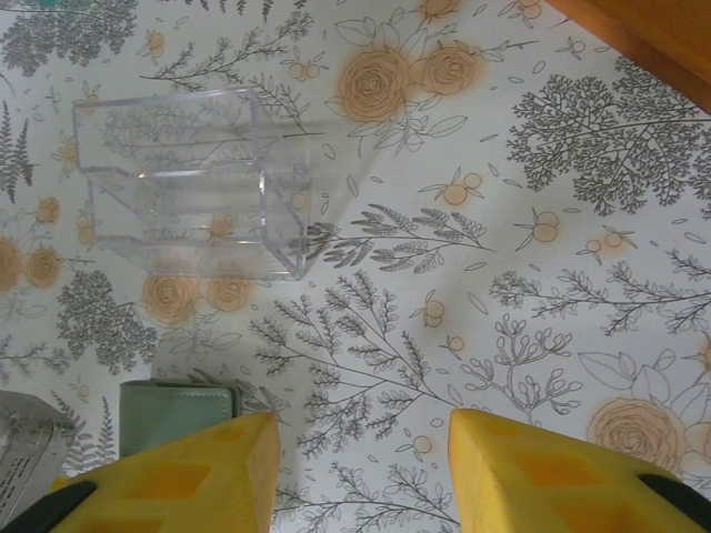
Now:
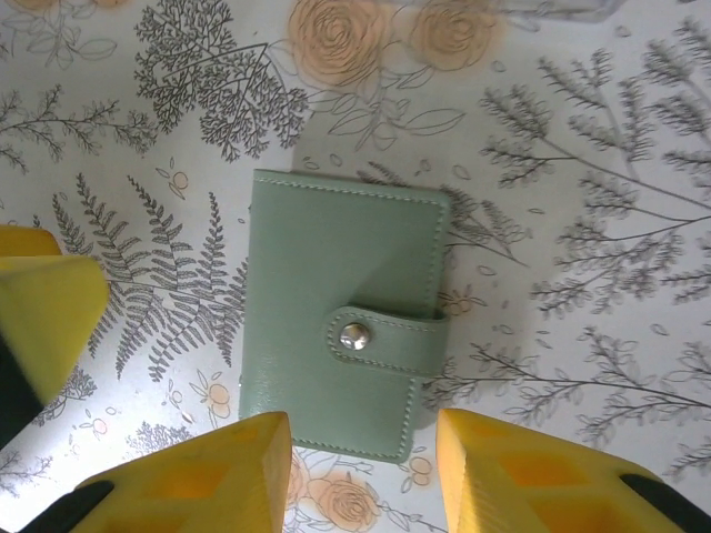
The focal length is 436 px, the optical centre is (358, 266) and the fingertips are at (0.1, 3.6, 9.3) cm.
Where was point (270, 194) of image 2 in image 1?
[129, 399]
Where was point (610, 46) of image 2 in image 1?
[307, 292]
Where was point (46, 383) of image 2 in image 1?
out of view
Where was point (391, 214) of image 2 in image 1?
[196, 405]
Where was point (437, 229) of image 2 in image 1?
[223, 411]
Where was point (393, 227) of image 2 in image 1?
[197, 413]
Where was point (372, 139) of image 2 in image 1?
[194, 354]
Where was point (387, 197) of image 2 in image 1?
[191, 395]
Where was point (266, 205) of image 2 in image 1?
[127, 406]
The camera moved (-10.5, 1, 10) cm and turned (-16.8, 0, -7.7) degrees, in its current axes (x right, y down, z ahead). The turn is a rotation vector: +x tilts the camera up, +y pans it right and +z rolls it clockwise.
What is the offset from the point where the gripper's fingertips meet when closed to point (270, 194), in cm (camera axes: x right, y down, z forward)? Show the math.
Match in image 1: (129, 399)
Lens distortion: small
Corrected for the turn = (129, 399) rotated by (16.8, 0, 7.7) degrees = (130, 237)
Disparity in x = 130 − 270 = -140 px
Pixels from centre = 130 − 358 = -228 px
Depth = (focal length × move right − pixels from centre × move ahead) / disparity = (436 × (-10.5) − (-228) × 10) / (-140) = (-4578 − (-2280)) / (-140) = -2298 / (-140) = 16.4 cm
Right of the camera = (x − centre x) × depth / focal length = (270 − 358) × 16.4 / 436 = -3.3 cm
Down from the camera = (y − centre y) × depth / focal length = (194 − 266) × 16.4 / 436 = -2.7 cm
Offset = (right, down, depth) − fingertips = (-3.3, -2.7, 16.4) − (0.1, 3.6, 9.3) = (-3.4, -6.3, 7.1) cm
Between the fingers? no
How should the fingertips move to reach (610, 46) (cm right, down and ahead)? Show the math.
Match in image 1: (307, 292)
Lens distortion: small
Corrected for the turn = (307, 292) rotated by (16.8, 0, 7.7) degrees = (311, 155)
Disparity in x = 311 − 610 = -299 px
Pixels from centre = 311 − 358 = -47 px
Depth = (focal length × move right − pixels from centre × move ahead) / disparity = (436 × (-10.5) − (-47) × 10) / (-299) = (-4578 − (-470)) / (-299) = -4108 / (-299) = 13.7 cm
Right of the camera = (x − centre x) × depth / focal length = (610 − 358) × 13.7 / 436 = 7.9 cm
Down from the camera = (y − centre y) × depth / focal length = (46 − 266) × 13.7 / 436 = -6.9 cm
Offset = (right, down, depth) − fingertips = (7.9, -6.9, 13.7) − (0.1, 3.6, 9.3) = (7.8, -10.5, 4.4) cm
Between the fingers? no
